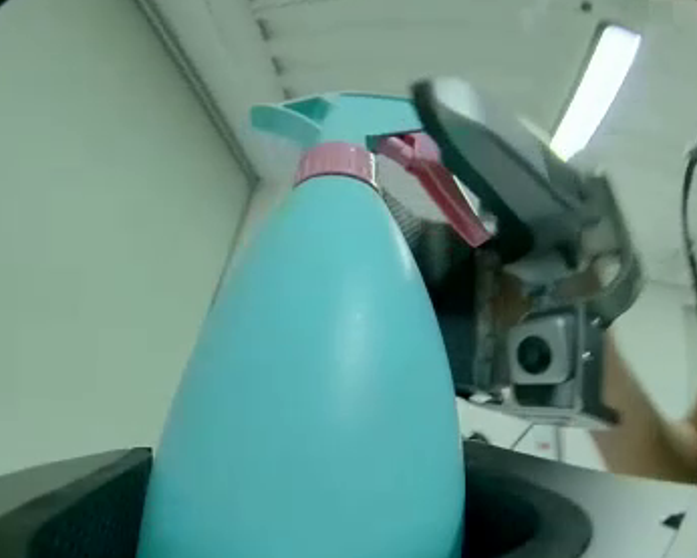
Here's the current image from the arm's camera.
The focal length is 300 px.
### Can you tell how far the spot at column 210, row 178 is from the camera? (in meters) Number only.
1.670

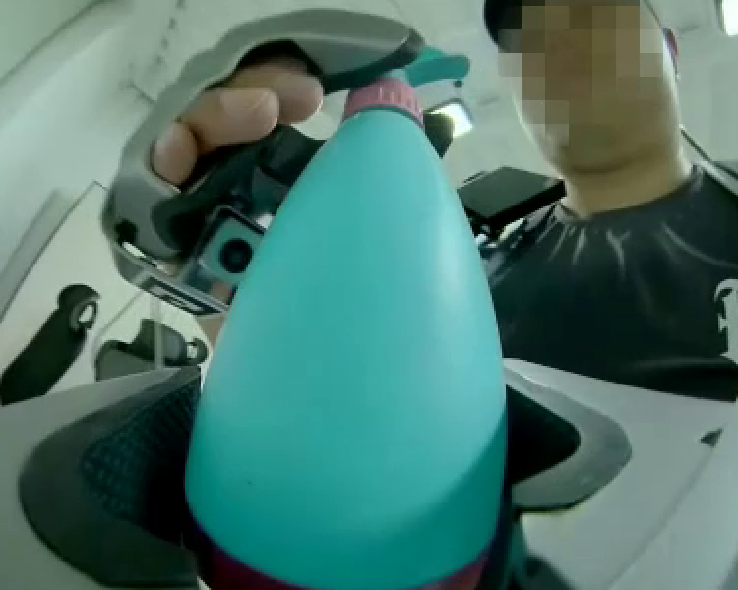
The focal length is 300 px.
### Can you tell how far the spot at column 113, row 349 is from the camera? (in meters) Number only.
1.033

